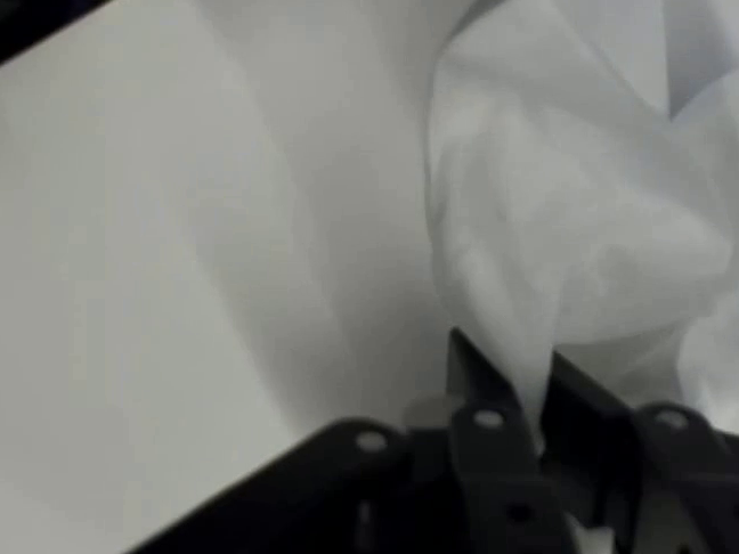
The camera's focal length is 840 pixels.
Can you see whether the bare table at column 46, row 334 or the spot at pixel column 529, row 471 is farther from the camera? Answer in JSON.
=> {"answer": "bare table at column 46, row 334"}
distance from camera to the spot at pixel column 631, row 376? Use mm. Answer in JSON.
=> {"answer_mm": 163}
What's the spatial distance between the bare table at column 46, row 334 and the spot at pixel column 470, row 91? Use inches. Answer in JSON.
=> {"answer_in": 5.0}
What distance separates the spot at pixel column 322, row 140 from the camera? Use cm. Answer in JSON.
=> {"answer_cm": 19.1}
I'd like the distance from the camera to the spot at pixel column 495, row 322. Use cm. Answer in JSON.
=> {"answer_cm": 15.4}
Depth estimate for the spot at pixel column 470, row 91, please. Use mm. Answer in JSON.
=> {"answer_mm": 164}
